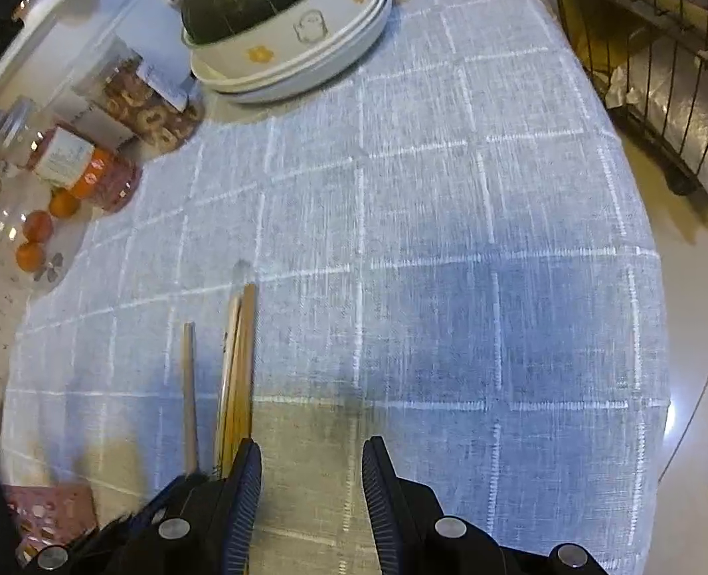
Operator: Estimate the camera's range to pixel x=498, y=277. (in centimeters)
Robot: Roughly 19.1 cm.
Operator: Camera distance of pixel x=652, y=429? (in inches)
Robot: Close to 5.5 in.
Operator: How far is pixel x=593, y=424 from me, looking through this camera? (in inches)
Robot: 6.0 in from the camera.
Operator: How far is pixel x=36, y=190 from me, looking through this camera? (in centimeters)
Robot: 33.2 cm, roughly.
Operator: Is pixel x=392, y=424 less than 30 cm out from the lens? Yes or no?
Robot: yes
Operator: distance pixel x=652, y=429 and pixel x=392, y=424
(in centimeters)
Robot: They're about 12.7 cm apart.
